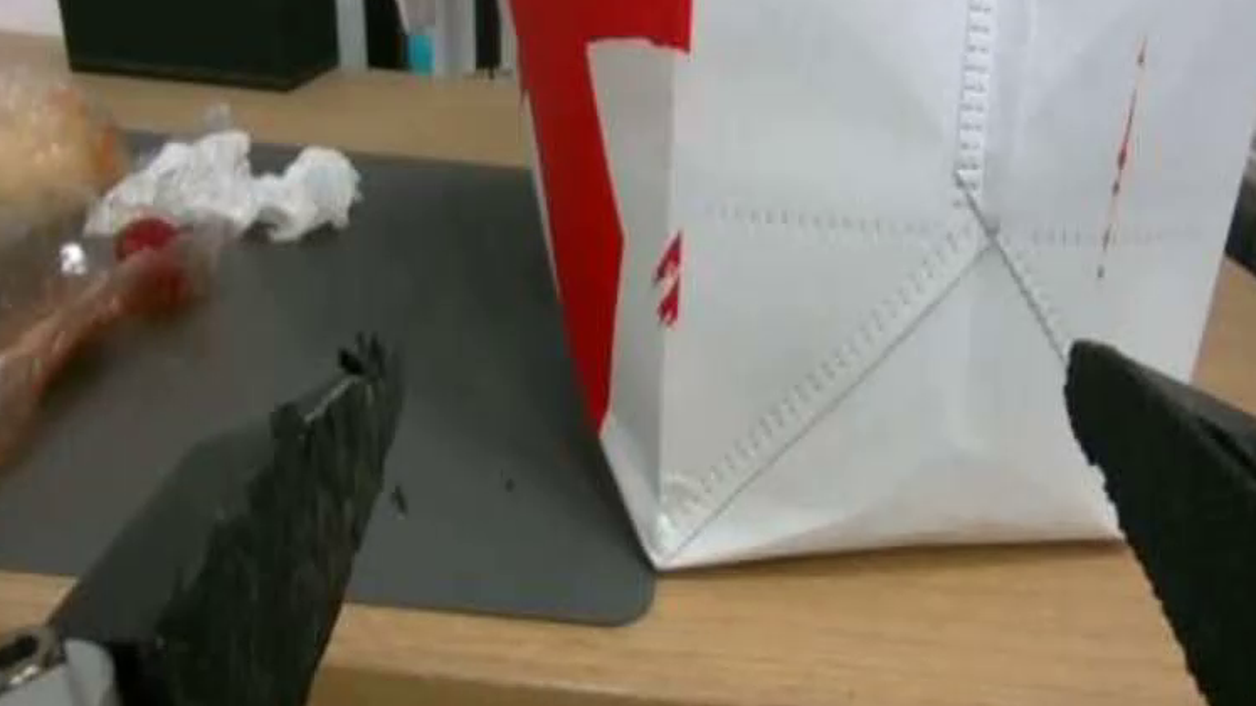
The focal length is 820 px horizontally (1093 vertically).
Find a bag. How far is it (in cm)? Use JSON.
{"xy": [913, 152], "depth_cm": 25.5}
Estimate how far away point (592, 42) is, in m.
0.263
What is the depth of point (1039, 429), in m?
0.286
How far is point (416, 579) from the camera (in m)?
0.287
